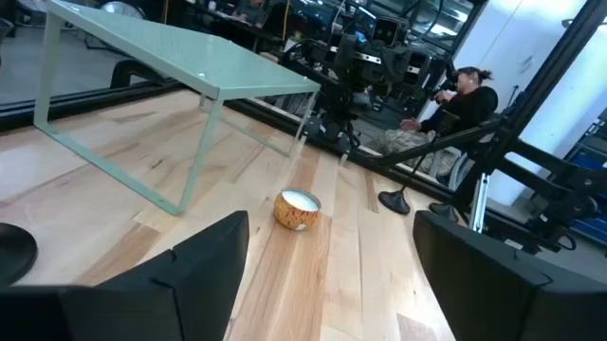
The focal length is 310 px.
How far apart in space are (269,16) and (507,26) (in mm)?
2847

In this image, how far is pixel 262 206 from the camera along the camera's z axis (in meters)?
0.437

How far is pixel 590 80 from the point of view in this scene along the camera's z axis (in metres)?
2.838

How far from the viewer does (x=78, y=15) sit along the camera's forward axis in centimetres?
32.2

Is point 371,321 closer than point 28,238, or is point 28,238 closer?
point 28,238

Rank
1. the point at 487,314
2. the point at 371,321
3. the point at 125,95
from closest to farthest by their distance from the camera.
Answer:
the point at 487,314
the point at 371,321
the point at 125,95

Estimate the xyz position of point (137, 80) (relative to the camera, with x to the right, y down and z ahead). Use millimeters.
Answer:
(-362, -199, 656)

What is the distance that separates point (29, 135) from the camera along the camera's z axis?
36.6cm

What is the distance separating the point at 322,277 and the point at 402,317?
10.3cm

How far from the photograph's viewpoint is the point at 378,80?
22.25 inches

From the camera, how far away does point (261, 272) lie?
1.068 ft

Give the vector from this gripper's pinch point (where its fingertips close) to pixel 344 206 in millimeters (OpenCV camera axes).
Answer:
(59, 38, 435)

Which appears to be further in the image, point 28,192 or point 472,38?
point 472,38

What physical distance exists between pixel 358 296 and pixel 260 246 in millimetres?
129

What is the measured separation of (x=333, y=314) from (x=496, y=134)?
635 millimetres

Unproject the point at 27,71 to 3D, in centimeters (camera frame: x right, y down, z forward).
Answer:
(-192.1, -70.7, 210.6)

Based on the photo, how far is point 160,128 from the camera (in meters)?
0.521

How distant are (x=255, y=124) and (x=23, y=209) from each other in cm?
50.4

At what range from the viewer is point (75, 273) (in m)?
0.242

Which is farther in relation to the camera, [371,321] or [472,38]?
[472,38]

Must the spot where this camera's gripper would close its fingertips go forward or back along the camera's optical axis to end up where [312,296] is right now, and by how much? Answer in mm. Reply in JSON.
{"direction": "forward", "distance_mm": 219}

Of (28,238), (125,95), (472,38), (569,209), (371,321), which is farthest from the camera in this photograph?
(472,38)

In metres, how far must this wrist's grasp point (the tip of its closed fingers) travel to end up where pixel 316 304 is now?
0.241

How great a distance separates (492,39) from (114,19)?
4.355 m

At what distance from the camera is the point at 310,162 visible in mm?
661

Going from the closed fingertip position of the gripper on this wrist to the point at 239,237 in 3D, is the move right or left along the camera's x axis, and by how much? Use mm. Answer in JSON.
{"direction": "left", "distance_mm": 30}

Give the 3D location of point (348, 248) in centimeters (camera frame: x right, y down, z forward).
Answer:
(6.1, 10.6, 43.2)
